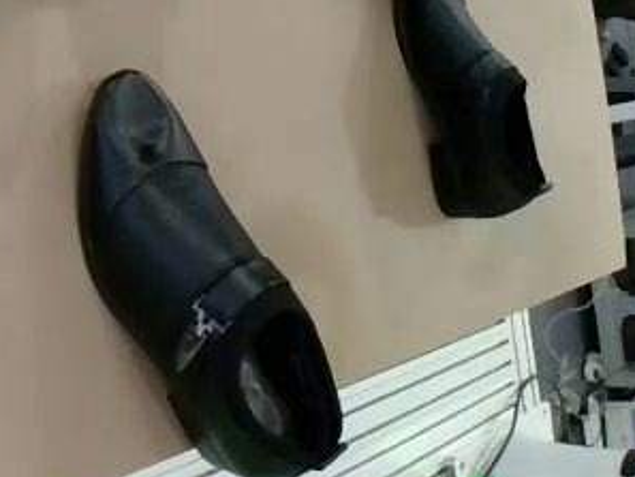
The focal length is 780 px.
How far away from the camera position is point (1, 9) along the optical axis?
0.436m

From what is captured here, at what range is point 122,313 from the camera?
468 mm

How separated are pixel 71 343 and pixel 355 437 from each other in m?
0.434

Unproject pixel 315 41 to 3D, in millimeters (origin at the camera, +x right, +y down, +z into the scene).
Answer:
(-4, -161, 623)

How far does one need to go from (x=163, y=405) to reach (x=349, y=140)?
0.271 m

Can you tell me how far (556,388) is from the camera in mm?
2646

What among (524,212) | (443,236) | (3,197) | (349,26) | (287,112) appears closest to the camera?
(3,197)

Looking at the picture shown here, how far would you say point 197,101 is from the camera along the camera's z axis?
0.537 metres

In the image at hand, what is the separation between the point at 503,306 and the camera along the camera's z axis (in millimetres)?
790

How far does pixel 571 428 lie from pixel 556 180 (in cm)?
209.7

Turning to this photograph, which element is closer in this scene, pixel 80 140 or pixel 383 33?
pixel 80 140

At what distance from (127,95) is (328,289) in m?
0.236

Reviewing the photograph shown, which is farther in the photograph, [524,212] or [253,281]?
[524,212]

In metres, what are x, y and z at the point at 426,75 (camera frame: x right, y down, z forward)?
(0.097, -0.148, 0.692)

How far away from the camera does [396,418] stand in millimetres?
862

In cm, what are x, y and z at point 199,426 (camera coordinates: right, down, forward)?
(-7.4, 11.4, 46.6)

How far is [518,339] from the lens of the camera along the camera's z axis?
104.6 centimetres

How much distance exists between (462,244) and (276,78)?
26.4 cm

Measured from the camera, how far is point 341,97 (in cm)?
63.9

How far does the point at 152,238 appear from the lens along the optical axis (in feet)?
1.467

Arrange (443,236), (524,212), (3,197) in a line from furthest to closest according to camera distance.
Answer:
(524,212) > (443,236) > (3,197)

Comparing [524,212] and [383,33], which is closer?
[383,33]

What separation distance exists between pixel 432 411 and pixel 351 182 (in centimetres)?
38.1
